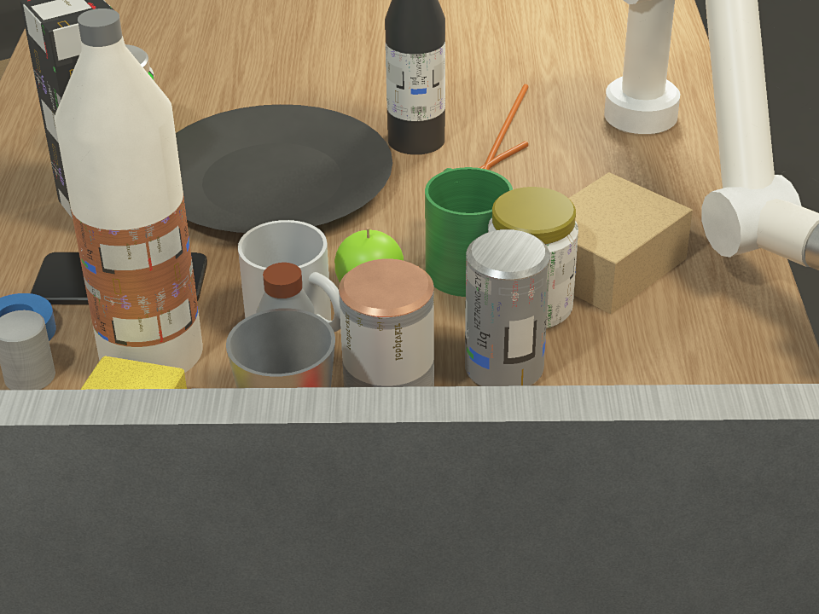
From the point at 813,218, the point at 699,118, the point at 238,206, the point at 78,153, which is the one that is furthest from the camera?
the point at 699,118

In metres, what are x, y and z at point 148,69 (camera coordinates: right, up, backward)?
(-0.259, 0.235, -1.415)

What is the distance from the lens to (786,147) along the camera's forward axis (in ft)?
9.103

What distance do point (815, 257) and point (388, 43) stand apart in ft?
1.567

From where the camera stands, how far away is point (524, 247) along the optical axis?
1.127 meters

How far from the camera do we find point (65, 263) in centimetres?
131.4

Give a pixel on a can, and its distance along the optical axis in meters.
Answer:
(387, 325), 1.090 meters

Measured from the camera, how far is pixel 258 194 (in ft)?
4.626

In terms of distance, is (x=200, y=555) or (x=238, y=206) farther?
(x=238, y=206)

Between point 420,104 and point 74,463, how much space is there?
946 millimetres

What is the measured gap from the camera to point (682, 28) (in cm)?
169.4

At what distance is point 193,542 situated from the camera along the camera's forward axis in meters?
0.566

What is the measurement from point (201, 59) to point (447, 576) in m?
1.169

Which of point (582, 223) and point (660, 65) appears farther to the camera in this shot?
point (660, 65)

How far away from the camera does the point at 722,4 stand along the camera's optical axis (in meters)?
1.259

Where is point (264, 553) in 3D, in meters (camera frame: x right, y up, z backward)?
(-0.058, -0.098, -0.569)

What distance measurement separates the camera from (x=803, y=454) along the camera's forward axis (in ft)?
1.759

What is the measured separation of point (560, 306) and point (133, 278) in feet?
1.189

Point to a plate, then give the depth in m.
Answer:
(279,166), 1.451 m
